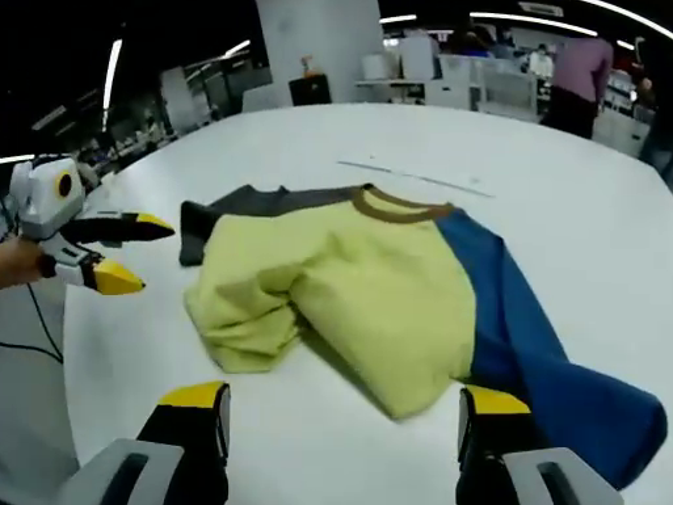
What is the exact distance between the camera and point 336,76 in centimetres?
238.7

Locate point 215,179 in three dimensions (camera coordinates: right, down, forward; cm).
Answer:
(-27.0, -16.6, 56.8)

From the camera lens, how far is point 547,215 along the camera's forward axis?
11.20 inches

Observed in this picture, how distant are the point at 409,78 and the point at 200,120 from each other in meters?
4.210

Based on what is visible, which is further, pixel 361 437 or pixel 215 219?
pixel 215 219

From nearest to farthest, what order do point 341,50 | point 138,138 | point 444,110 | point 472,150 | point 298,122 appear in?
point 472,150 → point 444,110 → point 298,122 → point 341,50 → point 138,138

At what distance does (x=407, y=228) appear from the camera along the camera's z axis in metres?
0.296

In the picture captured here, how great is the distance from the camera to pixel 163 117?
13.130ft

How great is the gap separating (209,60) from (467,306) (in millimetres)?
5861

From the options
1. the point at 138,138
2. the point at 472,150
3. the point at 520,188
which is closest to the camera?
the point at 520,188

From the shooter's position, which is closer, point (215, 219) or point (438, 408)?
point (438, 408)

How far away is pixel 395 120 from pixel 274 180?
17.40 inches

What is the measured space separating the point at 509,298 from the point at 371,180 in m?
0.282

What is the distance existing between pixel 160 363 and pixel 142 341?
47 millimetres

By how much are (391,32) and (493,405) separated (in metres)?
5.548

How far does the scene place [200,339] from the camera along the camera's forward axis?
0.221m

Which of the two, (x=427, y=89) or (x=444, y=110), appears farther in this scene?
(x=427, y=89)

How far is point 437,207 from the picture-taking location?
0.317m

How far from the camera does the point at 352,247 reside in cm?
23.0

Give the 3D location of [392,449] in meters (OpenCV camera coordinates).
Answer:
(0.033, 0.116, 0.133)

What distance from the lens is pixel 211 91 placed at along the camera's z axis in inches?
170.03

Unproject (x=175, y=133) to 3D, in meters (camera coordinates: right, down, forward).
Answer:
(-3.034, -2.268, 4.264)

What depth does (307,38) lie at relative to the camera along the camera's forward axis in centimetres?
218.2
